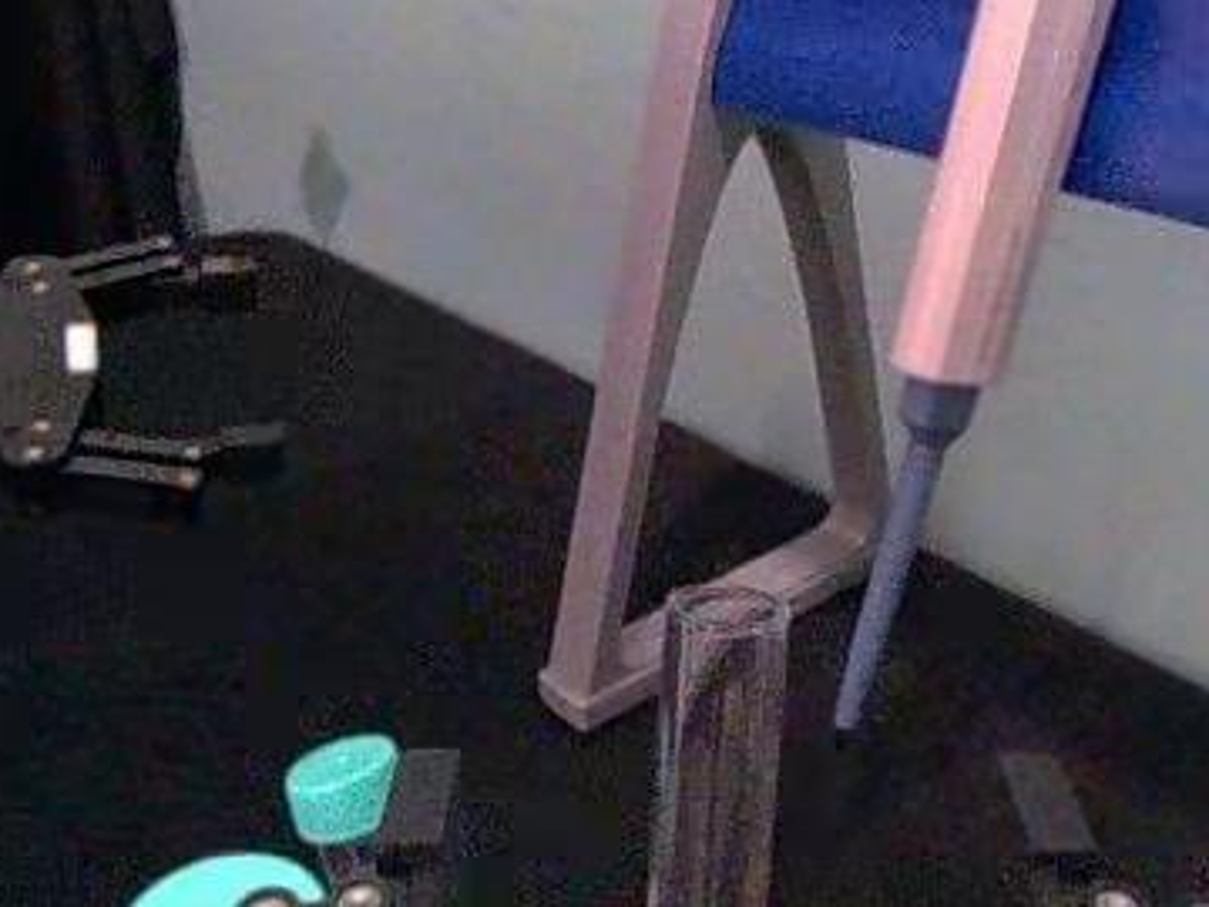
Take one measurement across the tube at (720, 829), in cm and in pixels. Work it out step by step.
Physical size ≈ 1.8 cm
Edges: (653, 824), (773, 834)
Size in pixels = sqrt((773 - 653)^2 + (834 - 824)^2) = 120 px
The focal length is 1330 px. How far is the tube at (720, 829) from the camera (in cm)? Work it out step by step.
Distance = focal length * physical size / size in pixels = 1330 * 1.8 / 120 = 19.9 cm
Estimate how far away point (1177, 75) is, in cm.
28.4
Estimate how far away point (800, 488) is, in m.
0.586
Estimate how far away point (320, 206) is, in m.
0.886
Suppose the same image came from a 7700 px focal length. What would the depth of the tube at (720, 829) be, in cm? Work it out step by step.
Distance = focal length * physical size / size in pixels = 7700 * 1.8 / 120 = 115.5 cm
